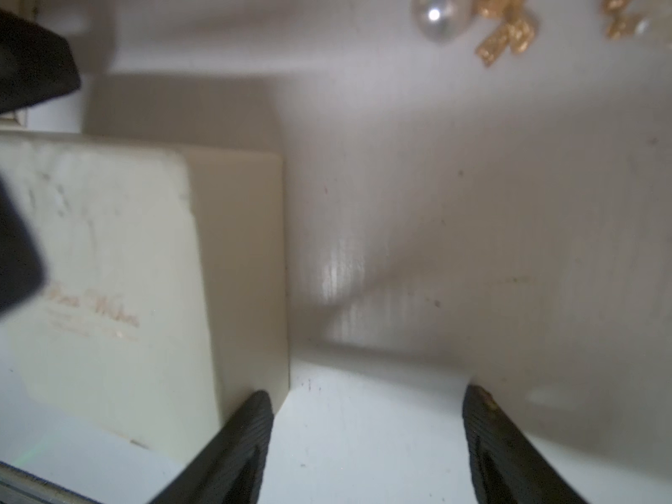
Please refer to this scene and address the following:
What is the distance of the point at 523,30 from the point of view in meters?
0.06

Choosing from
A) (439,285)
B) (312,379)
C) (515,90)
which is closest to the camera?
(515,90)

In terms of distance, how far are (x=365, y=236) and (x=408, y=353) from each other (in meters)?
0.04

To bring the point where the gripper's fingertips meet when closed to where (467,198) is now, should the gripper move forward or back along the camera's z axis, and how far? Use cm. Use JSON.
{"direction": "back", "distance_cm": 1.9}

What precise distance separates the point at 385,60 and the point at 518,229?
55 mm

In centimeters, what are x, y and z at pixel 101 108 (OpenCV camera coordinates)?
(-8.5, -4.9, 11.0)

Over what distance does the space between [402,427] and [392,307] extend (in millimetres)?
47

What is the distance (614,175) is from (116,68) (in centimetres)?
15.4

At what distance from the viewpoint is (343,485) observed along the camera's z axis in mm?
126

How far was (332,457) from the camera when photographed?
12.3 cm

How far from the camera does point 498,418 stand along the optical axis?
0.253ft

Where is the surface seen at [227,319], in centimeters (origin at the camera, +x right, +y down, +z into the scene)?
(-3.0, 1.7, 8.2)

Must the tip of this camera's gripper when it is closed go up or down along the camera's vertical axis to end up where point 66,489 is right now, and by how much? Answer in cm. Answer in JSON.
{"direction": "down", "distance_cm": 11.3}

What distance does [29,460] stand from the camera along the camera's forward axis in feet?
0.77

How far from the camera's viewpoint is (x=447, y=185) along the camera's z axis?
7.7 centimetres

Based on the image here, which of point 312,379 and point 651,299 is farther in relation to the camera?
point 312,379

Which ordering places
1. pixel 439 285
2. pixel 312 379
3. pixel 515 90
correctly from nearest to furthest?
pixel 515 90 → pixel 439 285 → pixel 312 379

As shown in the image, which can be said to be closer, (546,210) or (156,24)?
(546,210)

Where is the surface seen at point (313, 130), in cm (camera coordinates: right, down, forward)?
(-0.6, -3.4, 8.6)

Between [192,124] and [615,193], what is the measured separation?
0.407ft

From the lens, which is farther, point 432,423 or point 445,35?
point 432,423

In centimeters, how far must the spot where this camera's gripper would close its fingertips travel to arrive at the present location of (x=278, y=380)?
3.3

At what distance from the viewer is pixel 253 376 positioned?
0.09 metres

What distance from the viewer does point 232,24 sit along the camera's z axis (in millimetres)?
84

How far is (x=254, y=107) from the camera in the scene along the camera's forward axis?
3.52 inches

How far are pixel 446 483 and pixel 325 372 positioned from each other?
6.2 centimetres

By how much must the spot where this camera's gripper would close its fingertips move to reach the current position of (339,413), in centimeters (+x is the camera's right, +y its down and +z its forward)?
(-0.7, 1.1, 1.9)
